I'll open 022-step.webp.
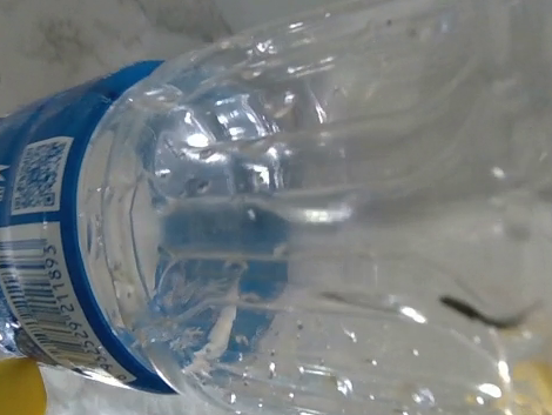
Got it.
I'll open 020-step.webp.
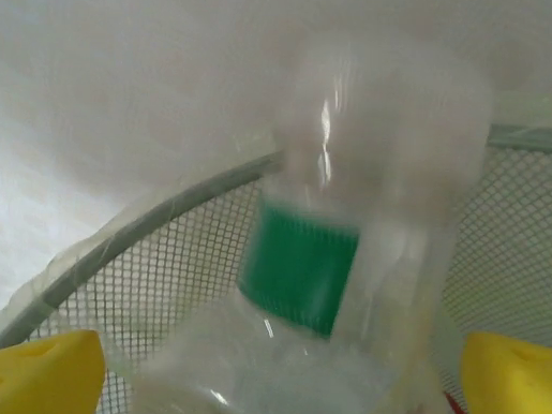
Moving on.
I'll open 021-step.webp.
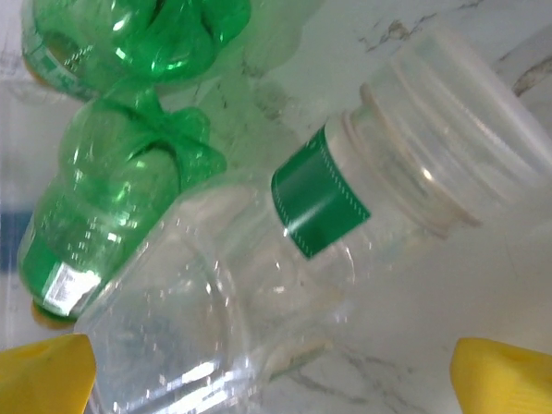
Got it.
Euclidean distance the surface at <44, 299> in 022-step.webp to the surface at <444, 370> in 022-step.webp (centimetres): 7.8
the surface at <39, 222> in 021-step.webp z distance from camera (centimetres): 15.1
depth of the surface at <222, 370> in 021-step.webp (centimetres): 9.2
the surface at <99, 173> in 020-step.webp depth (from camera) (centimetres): 30.8
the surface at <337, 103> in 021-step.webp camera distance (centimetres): 12.9
